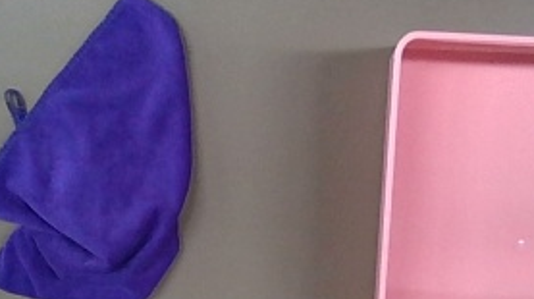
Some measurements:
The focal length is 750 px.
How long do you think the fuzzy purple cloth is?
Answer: 22.9 centimetres
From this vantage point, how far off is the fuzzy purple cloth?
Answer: 56.9 centimetres
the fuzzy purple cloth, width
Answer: 13.9 centimetres
